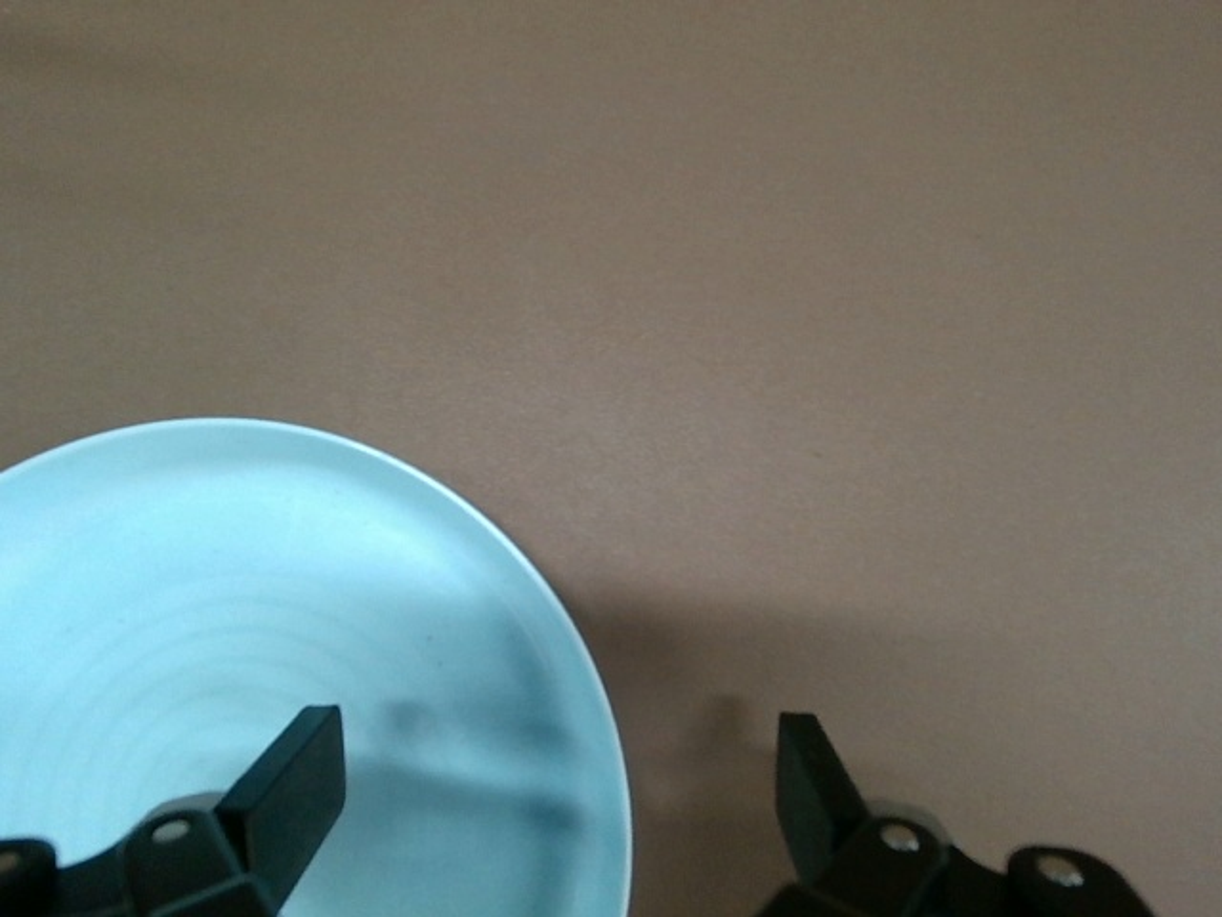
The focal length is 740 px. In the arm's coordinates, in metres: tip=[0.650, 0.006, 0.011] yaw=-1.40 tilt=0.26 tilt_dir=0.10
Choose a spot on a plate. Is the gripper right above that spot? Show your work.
Plate: pixel (210, 577)
Spot straight below the gripper: (568, 722)
Error right in the image ≈ -0.086 m
Error up in the image ≈ 0.034 m
Image right, in the arm's axes = (cos(yaw), sin(yaw)) = (cos(-1.40), sin(-1.40)) = (0.170, -0.985)
Image up, in the arm's axes = (-sin(yaw), cos(yaw)) = (0.985, 0.170)
Move = error right × image right + error up × image up = -0.086 × (0.170, -0.985) + 0.034 × (0.985, 0.170) = (0.019, 0.090) m
Target = tip + move = (0.650, 0.006) + (0.019, 0.090) = (0.669, 0.096) m
Length of the move = √(0.019² + 0.090²) = 0.092 m
Lined up (within 0.02 m)? 0.092 ≥ 0.02, so no
